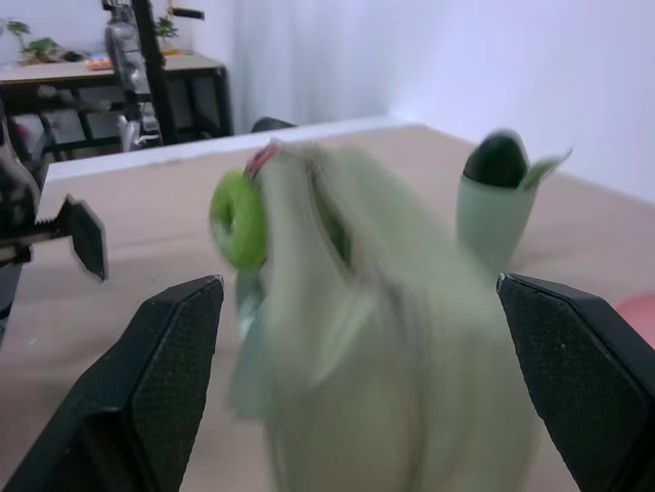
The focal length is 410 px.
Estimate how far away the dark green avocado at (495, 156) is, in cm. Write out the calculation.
Real size ≈ 4.8 cm
Edges: (474, 150), (527, 167)
Apparent size = √((527 − 474)² + (167 − 150)²) = 56 px
Depth = focal length × real size ÷ apparent size = 410 × 4.8 ÷ 56 = 35.1 cm
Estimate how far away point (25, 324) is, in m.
0.344
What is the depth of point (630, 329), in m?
0.070
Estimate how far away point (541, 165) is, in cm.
34.6
